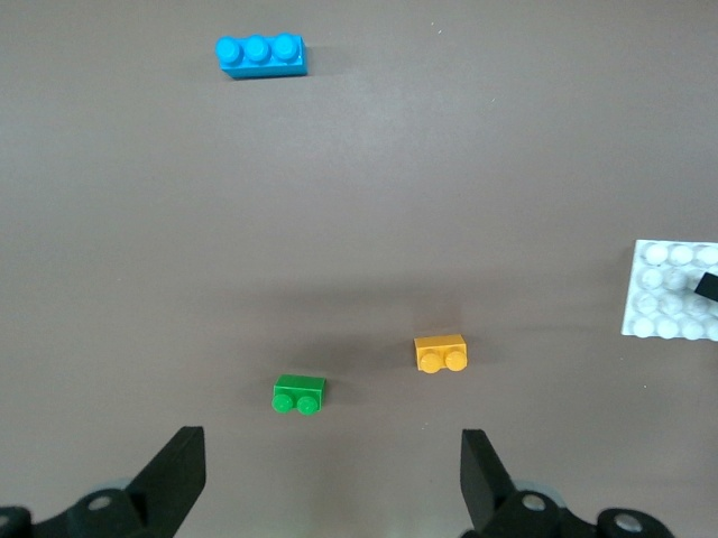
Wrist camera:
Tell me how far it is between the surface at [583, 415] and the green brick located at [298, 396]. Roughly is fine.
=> 39 cm
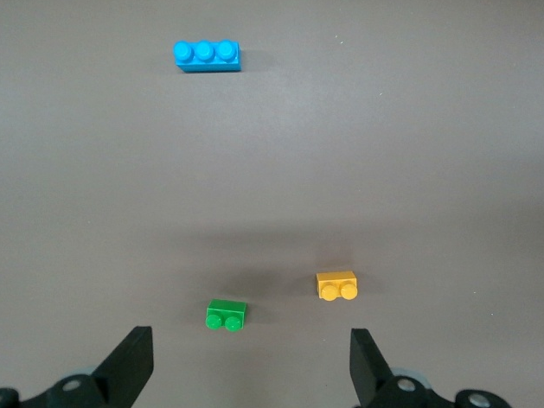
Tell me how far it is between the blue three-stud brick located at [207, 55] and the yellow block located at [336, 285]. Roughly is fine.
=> 40 cm
